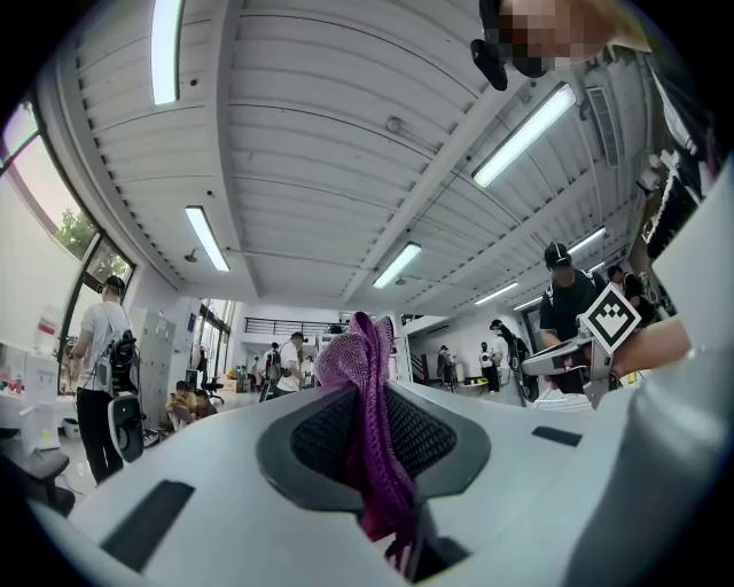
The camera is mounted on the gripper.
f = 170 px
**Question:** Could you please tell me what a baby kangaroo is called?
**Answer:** A baby kangaroo is called a joey.

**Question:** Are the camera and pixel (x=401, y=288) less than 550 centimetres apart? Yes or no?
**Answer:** Yes

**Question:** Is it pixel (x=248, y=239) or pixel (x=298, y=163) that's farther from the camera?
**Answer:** Pixel (x=248, y=239)

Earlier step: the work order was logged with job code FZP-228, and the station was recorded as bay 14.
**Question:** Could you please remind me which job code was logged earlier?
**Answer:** FZP-228

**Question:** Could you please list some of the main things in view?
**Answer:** Gripper, purple cloth, people, ceiling lights, windows

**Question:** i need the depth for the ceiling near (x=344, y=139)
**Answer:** About 119 centimetres

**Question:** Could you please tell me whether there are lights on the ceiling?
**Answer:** Yes, there are several long lights on the ceiling.

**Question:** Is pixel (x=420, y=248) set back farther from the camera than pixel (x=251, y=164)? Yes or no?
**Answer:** Yes

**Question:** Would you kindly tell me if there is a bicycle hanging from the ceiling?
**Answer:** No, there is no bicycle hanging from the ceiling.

